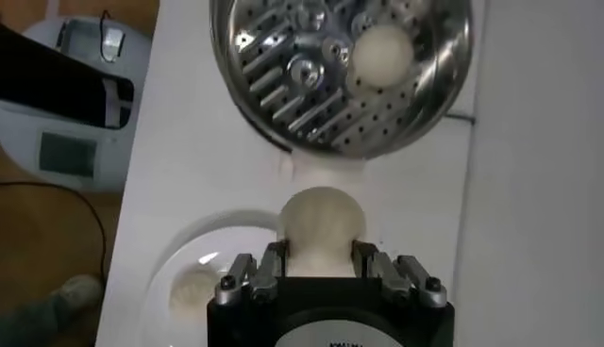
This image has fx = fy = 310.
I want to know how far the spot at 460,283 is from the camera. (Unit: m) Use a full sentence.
The camera is separated from the spot at 460,283 by 0.556 meters.
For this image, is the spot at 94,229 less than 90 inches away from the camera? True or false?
true
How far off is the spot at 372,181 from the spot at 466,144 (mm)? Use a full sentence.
The straight-line distance between the spot at 466,144 and the spot at 372,181 is 195 millimeters.
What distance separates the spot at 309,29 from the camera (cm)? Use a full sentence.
The distance from the camera to the spot at 309,29 is 40.2 centimeters.
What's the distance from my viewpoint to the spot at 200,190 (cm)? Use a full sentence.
Relative to the camera, the spot at 200,190 sits at a depth of 52.7 centimeters.
